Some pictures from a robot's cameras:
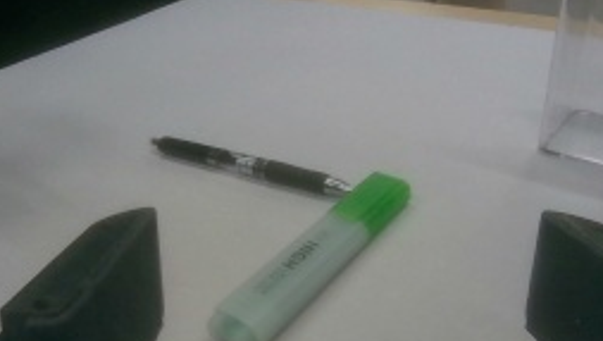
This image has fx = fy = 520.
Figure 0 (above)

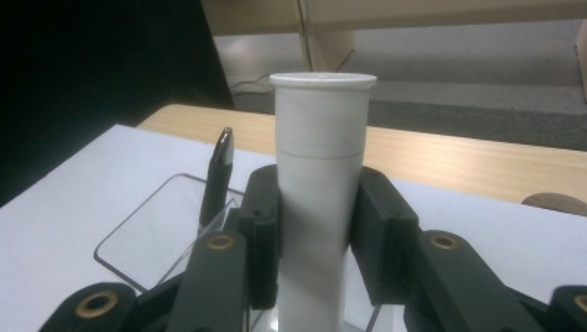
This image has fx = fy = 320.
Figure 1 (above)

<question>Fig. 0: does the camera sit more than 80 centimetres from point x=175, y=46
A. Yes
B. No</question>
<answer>B</answer>
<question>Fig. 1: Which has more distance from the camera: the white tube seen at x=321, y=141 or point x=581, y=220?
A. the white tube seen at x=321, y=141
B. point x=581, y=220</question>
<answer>B</answer>
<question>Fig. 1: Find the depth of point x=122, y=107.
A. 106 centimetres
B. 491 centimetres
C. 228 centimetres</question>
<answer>A</answer>
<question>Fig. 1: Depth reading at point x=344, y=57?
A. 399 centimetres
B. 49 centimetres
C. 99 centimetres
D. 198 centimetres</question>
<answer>D</answer>
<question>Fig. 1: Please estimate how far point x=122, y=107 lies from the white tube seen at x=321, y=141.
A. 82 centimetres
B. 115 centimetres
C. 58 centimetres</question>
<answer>B</answer>
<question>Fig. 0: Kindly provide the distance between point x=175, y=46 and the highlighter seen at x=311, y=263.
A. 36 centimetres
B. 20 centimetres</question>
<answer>A</answer>
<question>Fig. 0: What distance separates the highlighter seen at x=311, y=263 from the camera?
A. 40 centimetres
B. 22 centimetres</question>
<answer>B</answer>
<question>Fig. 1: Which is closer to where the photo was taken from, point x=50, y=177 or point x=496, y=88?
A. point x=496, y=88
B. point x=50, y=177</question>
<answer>B</answer>
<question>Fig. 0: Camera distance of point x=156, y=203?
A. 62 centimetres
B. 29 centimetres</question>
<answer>B</answer>
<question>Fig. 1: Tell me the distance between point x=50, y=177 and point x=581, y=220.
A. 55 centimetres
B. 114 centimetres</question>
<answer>A</answer>
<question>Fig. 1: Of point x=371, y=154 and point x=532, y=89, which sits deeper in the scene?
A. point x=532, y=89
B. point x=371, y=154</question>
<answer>A</answer>
